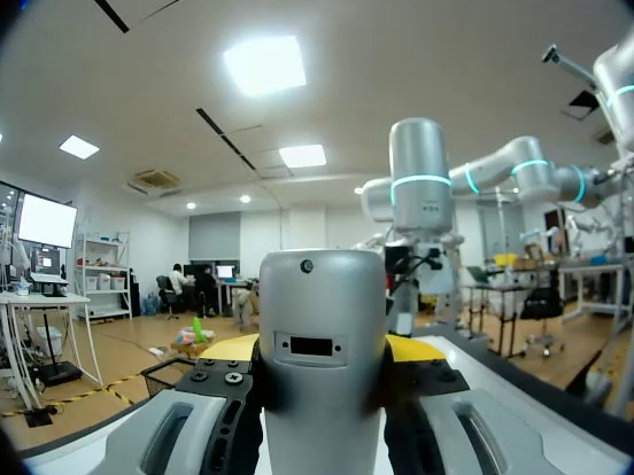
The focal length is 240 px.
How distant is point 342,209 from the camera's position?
208.31 inches

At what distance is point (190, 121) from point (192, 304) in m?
3.983

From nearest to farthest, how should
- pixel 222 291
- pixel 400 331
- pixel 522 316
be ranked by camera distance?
pixel 400 331 < pixel 522 316 < pixel 222 291

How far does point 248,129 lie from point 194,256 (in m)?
3.731

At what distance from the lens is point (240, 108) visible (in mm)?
2228

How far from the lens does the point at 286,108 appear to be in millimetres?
2327

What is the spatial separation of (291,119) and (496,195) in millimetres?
4246

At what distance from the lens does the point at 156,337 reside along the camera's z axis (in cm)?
270.4

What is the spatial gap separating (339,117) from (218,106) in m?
1.349

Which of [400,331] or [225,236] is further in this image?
[225,236]

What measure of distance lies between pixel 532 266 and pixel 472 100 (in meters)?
2.855

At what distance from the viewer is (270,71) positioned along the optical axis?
165.3 centimetres

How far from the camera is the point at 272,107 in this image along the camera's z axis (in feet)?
7.483

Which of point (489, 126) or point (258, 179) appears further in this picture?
point (258, 179)

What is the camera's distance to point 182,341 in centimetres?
212.0

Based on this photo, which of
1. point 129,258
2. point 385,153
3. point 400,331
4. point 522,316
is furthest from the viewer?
point 129,258

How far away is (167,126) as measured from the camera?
2264mm

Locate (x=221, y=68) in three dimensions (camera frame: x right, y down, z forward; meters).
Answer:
(-0.848, -1.453, 1.609)

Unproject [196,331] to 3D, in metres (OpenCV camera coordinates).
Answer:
(-1.323, 1.026, 2.302)

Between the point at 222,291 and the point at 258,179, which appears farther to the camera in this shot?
the point at 222,291

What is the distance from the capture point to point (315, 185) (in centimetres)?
442.3

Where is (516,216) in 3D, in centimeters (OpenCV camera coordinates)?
(433.0, -44.8, 398.8)

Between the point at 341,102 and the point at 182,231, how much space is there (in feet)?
16.546
